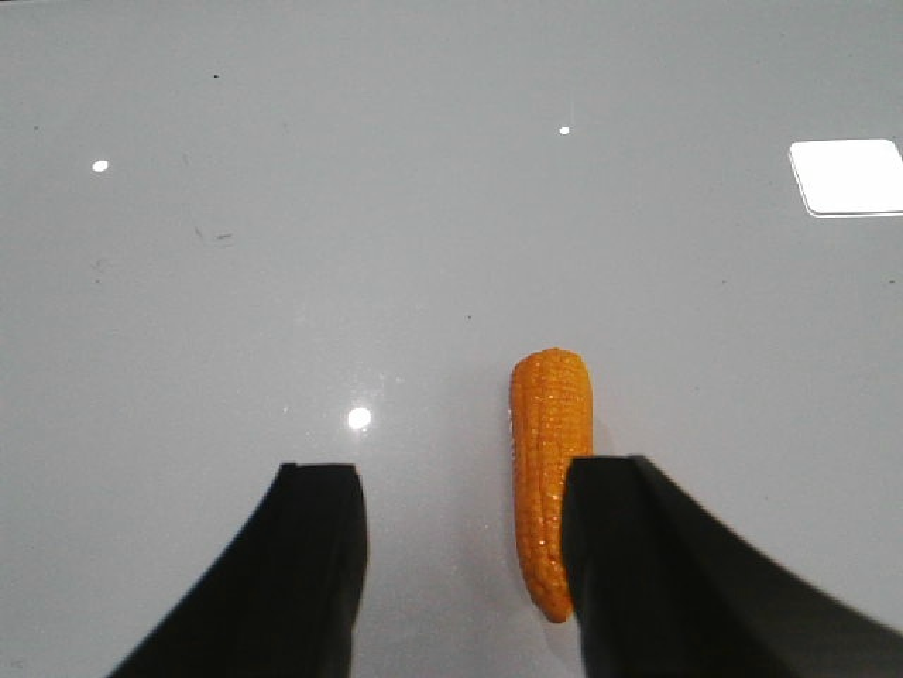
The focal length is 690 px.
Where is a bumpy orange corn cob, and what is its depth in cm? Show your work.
Location: (550, 382)
Endpoints: (551, 349), (551, 620)
Size in pixels = 620 − 349 = 271 px
Real size ≈ 13.2 cm
Distance from the camera = focal length × real size / size in pixels = 690 × 13.2 / 271 = 33.6 cm
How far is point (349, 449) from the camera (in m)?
0.396
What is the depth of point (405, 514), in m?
0.369
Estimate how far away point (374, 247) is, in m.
0.490
